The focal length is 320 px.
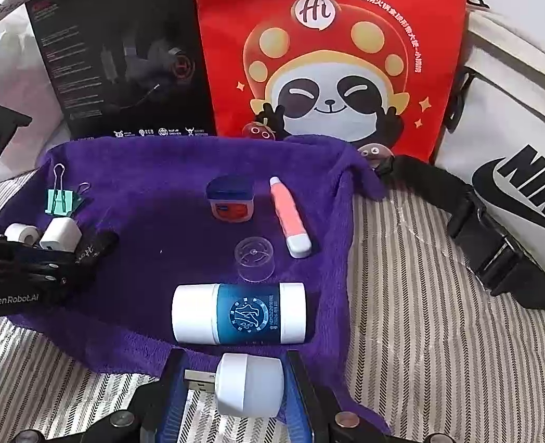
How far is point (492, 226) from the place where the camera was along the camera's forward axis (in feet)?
0.69

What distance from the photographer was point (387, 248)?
0.25m

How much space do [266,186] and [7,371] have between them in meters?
0.28

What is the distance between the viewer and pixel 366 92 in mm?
265

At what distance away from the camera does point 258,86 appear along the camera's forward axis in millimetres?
280

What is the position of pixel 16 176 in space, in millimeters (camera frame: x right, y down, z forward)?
(-373, -87, 363)

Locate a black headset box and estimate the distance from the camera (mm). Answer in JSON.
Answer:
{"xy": [125, 54], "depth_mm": 283}

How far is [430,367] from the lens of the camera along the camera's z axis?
0.574 ft

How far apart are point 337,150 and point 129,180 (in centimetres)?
20.7

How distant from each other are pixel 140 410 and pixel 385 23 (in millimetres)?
297

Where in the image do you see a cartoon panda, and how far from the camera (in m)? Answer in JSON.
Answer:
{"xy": [327, 54], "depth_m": 0.248}

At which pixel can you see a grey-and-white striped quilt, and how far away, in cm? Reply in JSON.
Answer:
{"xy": [463, 392], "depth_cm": 16.0}

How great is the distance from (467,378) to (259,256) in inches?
6.87

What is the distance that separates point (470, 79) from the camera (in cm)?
23.2

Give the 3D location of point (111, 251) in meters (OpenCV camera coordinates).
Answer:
(-0.131, 0.021, 0.237)

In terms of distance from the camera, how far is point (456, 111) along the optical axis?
0.26 m

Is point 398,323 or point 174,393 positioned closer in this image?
point 174,393

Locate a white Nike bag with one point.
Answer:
(541, 174)

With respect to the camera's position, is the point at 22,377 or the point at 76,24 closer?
the point at 22,377

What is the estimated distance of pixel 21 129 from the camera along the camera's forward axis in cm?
30.9

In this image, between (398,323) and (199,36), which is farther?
(199,36)
